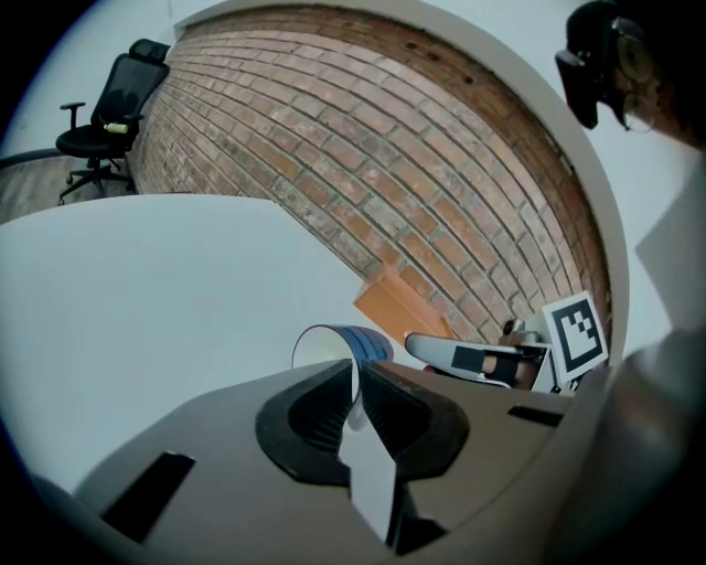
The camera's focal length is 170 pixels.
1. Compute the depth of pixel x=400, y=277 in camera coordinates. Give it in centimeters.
41.9 cm.
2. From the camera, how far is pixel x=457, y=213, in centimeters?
34.4 cm.
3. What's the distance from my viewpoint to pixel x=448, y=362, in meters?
0.131 m.
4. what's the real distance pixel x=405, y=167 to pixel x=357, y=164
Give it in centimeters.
11.3 cm.
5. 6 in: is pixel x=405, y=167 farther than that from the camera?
Yes.
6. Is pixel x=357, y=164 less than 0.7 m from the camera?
Yes.
